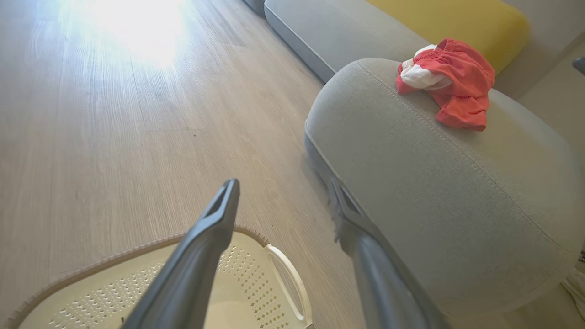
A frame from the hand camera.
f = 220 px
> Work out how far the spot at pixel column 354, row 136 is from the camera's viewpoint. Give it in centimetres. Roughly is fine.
50cm
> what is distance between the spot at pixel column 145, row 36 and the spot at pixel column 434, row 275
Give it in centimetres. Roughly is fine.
120cm
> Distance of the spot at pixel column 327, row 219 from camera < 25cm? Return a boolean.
false
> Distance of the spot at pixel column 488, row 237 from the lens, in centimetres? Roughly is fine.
33cm
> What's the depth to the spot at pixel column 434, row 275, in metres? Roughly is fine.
0.39m
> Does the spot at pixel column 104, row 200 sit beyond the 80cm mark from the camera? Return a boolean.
false
